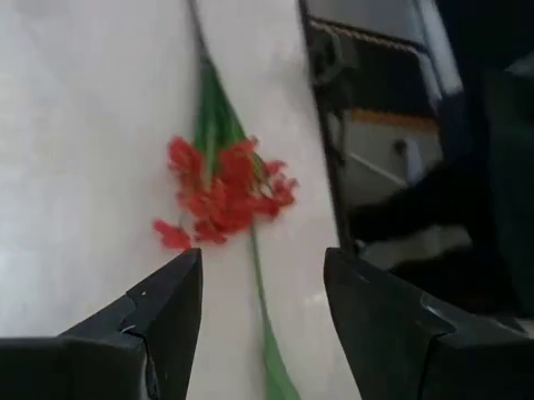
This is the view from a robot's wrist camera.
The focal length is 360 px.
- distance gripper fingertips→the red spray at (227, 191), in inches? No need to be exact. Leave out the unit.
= 8
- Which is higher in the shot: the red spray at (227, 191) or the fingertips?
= the red spray at (227, 191)
